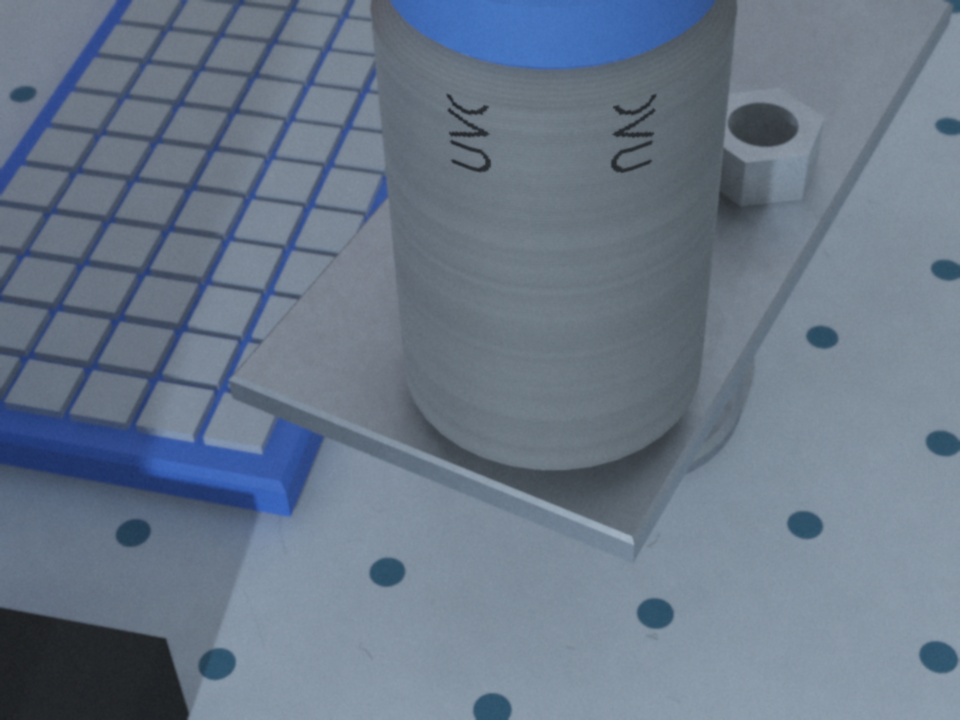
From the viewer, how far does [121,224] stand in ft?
1.604

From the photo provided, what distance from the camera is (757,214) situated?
381 millimetres

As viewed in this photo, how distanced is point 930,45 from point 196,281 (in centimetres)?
21.3

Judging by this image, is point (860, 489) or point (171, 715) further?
point (860, 489)

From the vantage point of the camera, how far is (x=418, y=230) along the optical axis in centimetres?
29.2

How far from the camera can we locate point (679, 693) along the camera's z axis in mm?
389

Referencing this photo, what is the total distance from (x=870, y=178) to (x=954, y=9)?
100mm

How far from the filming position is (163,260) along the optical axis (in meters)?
0.473

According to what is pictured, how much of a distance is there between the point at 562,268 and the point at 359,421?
76 millimetres

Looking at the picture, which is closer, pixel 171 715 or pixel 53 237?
pixel 171 715

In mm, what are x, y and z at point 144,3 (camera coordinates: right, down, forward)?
(-116, -123, 563)

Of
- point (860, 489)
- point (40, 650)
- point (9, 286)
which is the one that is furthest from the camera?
point (9, 286)

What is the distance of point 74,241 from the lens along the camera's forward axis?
18.90 inches

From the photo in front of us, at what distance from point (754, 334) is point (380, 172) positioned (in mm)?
179

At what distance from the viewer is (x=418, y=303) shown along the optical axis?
308 mm

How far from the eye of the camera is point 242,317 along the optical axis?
45.6 centimetres

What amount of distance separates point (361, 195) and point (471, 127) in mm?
229

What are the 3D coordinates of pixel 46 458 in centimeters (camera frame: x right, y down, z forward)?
(-11.6, 2.6, 43.4)

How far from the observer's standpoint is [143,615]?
409 mm

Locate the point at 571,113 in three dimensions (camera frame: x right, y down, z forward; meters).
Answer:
(0.014, -0.039, 0.258)

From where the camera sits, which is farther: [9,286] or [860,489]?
[9,286]

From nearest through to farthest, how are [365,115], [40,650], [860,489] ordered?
[40,650] < [860,489] < [365,115]

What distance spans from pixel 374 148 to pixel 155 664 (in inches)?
7.90
